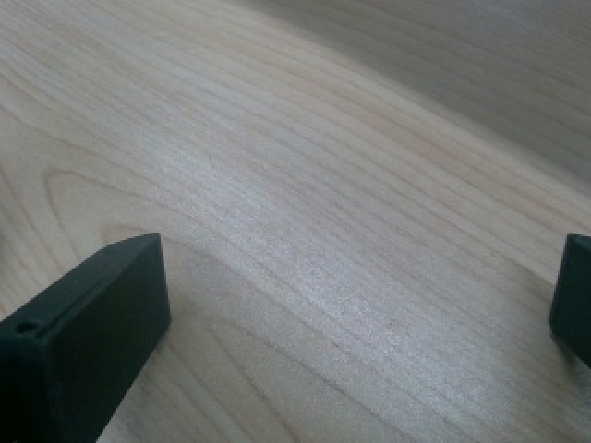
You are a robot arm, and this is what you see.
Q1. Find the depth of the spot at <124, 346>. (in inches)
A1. Approximately 3.2 in.

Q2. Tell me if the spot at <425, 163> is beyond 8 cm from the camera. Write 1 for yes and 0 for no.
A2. 1

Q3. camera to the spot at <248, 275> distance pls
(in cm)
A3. Looks like 13.7 cm.

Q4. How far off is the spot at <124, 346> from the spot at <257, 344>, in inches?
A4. 2.1 in

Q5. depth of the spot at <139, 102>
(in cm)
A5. Around 17.7 cm.

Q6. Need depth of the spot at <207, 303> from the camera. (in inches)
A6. 5.2 in or so.

